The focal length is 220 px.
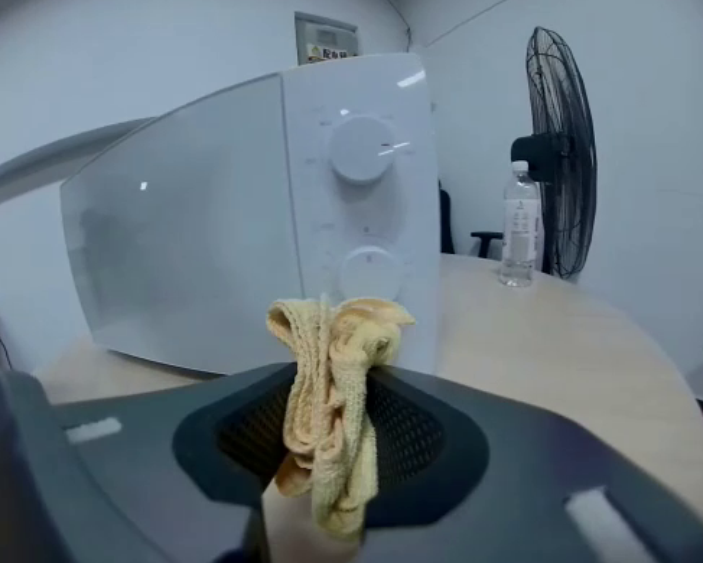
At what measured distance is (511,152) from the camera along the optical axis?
1.902 ft

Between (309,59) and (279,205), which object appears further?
(309,59)

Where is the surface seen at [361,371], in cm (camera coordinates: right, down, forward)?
(0.4, 3.5, 8.3)

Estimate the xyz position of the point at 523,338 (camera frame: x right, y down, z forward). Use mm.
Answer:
(198, 69, 218)

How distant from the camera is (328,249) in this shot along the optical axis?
5.49 inches

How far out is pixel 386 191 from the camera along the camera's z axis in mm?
123

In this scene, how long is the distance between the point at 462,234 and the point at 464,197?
24.0 cm

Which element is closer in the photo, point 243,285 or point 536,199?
point 243,285

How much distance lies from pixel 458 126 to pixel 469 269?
3.893 ft

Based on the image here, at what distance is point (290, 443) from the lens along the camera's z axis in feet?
0.256

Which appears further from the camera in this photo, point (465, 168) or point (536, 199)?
point (465, 168)

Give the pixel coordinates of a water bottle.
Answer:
[518, 243]

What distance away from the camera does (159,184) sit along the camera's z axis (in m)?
0.130

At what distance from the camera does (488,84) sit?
848 millimetres

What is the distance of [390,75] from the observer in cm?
10.2

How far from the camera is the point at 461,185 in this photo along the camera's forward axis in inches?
48.41

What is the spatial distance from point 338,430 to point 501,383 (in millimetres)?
165

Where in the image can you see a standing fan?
[559,150]

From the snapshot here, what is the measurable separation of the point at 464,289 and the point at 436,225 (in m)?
0.289
